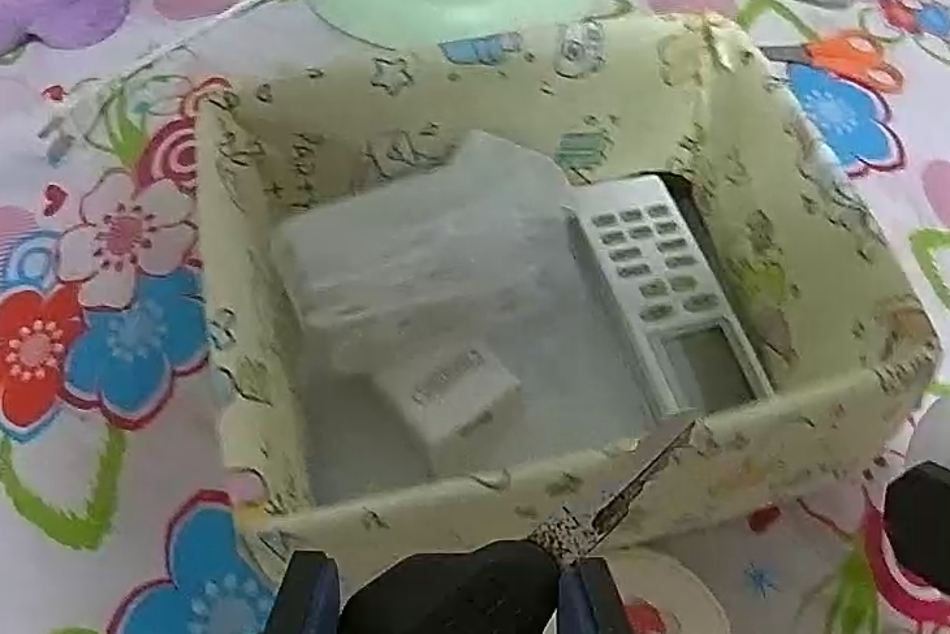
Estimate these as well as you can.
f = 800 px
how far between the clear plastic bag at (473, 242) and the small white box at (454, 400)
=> around 5.2 centimetres
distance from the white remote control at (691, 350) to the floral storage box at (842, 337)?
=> around 5.8 centimetres
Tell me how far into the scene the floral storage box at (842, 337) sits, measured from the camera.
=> around 23.3 centimetres
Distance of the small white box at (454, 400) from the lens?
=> around 26.0 centimetres
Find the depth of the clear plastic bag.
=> around 24.4 centimetres
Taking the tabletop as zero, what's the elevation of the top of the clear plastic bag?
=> around 8.7 centimetres
